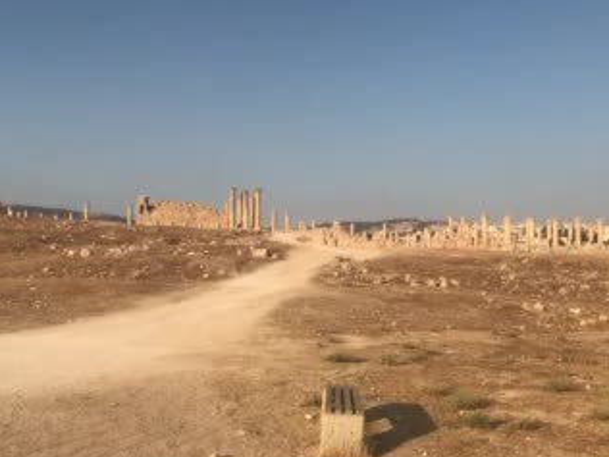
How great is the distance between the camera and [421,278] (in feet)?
115

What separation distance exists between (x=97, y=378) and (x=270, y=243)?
35.8 meters

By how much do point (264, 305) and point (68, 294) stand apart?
706 cm

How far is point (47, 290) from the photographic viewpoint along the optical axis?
26.1 meters

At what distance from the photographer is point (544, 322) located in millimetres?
23016

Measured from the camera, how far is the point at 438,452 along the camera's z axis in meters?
8.82

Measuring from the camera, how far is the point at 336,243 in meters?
55.4

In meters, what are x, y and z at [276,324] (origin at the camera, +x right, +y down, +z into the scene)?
(-0.73, 2.59, 19.78)

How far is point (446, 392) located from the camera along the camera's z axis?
11862 mm

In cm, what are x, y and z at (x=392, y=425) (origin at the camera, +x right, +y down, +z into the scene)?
(121, 270, 998)

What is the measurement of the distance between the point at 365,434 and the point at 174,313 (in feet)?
44.3

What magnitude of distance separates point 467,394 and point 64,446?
5931 mm

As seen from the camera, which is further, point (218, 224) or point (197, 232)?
point (218, 224)

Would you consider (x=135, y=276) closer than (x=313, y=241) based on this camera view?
Yes

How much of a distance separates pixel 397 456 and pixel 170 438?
9.40ft

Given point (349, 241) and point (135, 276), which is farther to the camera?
point (349, 241)

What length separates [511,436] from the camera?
9414mm

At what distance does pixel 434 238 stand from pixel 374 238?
5768 millimetres

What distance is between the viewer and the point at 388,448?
8.98 meters

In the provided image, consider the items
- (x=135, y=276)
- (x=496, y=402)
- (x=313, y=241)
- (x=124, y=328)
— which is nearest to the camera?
(x=496, y=402)

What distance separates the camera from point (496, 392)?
12007mm

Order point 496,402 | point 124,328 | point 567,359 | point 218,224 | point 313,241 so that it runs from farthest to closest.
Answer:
point 218,224, point 313,241, point 124,328, point 567,359, point 496,402

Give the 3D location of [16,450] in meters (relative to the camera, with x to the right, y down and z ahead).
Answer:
(-3.30, 2.55, 8.76)
